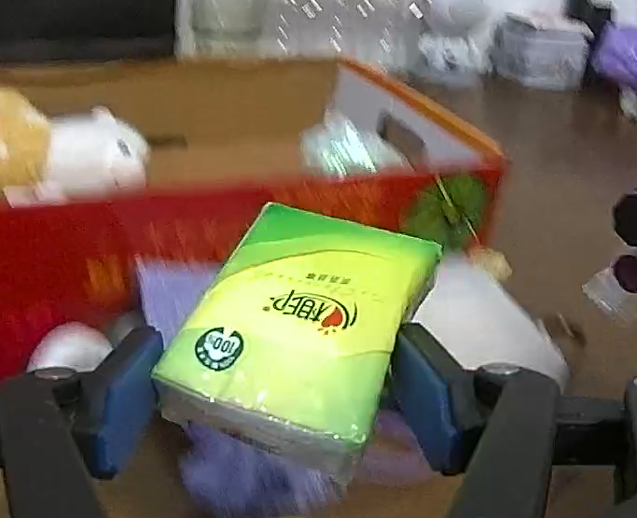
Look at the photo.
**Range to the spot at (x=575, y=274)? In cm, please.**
About 42.7 cm.

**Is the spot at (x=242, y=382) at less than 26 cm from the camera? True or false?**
True.

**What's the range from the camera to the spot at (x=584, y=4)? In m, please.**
About 0.875 m.

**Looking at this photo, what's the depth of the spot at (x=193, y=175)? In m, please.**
About 0.499 m.

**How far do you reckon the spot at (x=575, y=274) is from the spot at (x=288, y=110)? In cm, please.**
About 27.4 cm.

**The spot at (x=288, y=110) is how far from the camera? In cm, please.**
About 57.0 cm.

